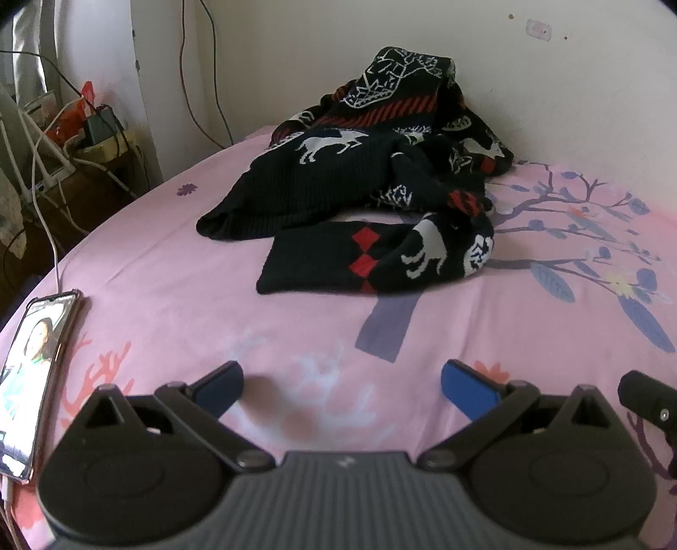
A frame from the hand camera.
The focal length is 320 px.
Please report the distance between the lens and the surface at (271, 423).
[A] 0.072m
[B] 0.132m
B
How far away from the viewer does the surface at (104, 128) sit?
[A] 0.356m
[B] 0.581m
A
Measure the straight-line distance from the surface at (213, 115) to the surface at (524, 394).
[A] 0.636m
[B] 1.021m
A
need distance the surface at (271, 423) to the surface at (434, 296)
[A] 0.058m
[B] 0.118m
B
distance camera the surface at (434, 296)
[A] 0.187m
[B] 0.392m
A
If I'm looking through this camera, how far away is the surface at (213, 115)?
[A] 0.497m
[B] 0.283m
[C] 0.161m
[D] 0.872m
A
